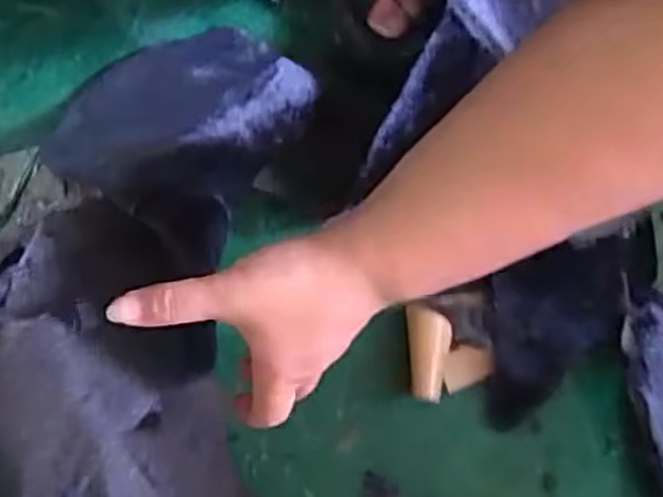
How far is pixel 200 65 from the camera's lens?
538 millimetres

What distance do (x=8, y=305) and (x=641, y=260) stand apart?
418 millimetres

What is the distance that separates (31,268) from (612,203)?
0.282 metres

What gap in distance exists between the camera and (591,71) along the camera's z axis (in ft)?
0.923

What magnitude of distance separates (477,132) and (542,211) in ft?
0.134

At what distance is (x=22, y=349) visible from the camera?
0.335m

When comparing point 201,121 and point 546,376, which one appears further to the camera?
point 546,376

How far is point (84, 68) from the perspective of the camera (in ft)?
1.836

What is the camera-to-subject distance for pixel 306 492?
1.747 ft

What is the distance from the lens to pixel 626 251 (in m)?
0.556

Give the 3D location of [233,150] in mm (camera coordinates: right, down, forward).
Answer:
(-65, -67, 496)

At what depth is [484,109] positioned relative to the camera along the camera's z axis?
1.007 ft

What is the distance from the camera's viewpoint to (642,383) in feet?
1.729

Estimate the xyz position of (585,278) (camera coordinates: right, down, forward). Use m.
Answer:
(0.180, 0.018, 0.555)

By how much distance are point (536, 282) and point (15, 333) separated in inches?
14.20

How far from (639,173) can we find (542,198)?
0.035 metres

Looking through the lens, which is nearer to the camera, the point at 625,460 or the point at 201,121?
the point at 201,121

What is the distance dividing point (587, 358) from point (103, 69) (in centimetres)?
41.0

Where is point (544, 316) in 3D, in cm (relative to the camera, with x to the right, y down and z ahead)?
(14.9, 4.5, 55.1)

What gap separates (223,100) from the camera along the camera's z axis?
504mm
